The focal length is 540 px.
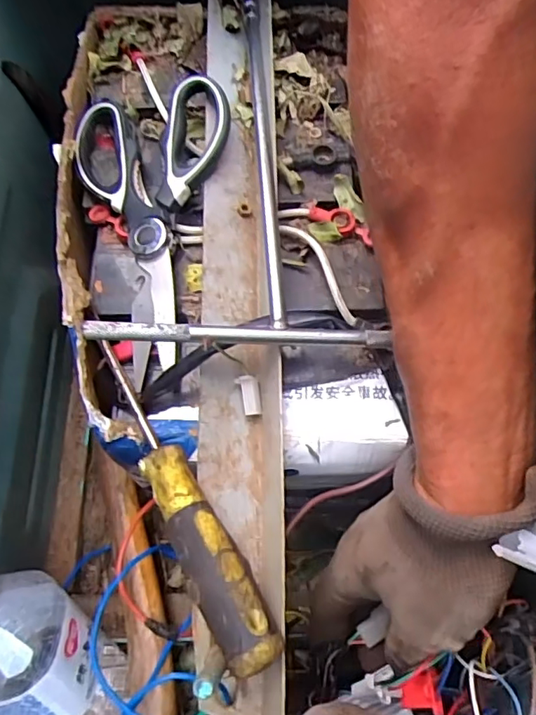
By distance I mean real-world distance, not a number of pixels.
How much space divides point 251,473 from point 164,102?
0.838 feet

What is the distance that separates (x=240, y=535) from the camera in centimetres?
26.1

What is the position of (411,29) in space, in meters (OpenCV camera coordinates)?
(0.047, -0.106, 0.175)

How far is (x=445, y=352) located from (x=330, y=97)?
229 mm

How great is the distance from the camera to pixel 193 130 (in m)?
0.36

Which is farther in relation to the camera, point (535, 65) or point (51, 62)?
point (51, 62)

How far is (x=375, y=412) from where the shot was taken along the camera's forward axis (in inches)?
11.04

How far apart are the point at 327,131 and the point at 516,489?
9.94 inches

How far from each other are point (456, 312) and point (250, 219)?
153 millimetres

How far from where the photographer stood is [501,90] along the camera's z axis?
0.18 meters

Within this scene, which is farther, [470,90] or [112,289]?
[112,289]

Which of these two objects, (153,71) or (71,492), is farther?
(71,492)

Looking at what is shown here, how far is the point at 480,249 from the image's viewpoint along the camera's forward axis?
20.2 centimetres

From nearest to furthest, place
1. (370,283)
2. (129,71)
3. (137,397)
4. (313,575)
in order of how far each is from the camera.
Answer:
(137,397) < (370,283) < (129,71) < (313,575)

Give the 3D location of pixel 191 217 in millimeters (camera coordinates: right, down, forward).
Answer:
(-47, -86, 332)

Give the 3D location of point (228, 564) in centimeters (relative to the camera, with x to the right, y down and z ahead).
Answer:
(-1.6, 8.6, 22.4)

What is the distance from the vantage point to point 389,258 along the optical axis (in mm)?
223

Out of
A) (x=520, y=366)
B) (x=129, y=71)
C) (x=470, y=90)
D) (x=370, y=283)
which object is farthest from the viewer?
(x=129, y=71)

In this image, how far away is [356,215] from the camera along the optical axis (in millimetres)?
334

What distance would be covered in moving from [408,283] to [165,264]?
146 mm

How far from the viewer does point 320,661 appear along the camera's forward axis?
0.30 m

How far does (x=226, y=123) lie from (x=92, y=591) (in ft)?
1.13

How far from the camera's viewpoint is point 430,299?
211 mm
